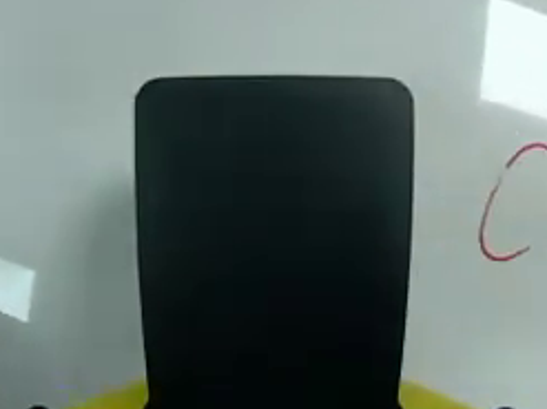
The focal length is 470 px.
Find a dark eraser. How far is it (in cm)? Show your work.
Pixel: (275, 308)
Edges: (142, 333), (404, 333)
Size in pixels = 404 - 142 = 262 px
Real size ≈ 4.9 cm
Distance = focal length * real size / size in pixels = 470 * 4.9 / 262 = 8.8 cm
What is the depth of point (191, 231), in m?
0.080
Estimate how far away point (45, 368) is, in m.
0.157
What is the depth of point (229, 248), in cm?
8.1
